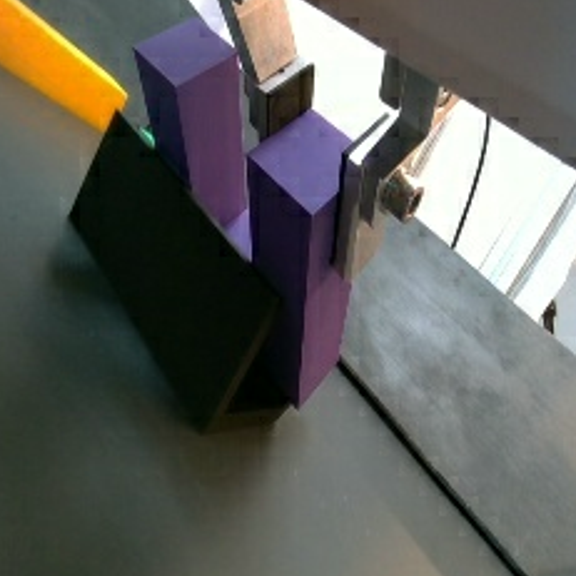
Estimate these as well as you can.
Question: Does the camera see the black fixture @ (158, 278) from a shorter distance than the surface at (100, 160)? (Y/N)
Answer: Y

Question: Between the surface at (113, 539) and the surface at (547, 367), what's closest to the camera?
Answer: The surface at (113, 539), it seems.

Question: Is the surface at (534, 390) more distant from the camera than 49 cm? (Y/N)
Answer: N

Question: What depth would a depth sensor at the camera report for the surface at (337, 268) (centimeters)?
Answer: That's 13.0 cm.

Question: Estimate the real-world distance between the surface at (315, 385) and the black fixture @ (158, 278). I need it in centimeters.
Answer: It comes to 7.7 cm.

Question: what depth is the surface at (315, 385) at
I need it in centimeters.
Answer: The camera is 17.7 cm from the surface at (315, 385).

Question: Depth to the surface at (71, 345), please. I need it in centimeters.
Answer: Looks like 13.1 cm.

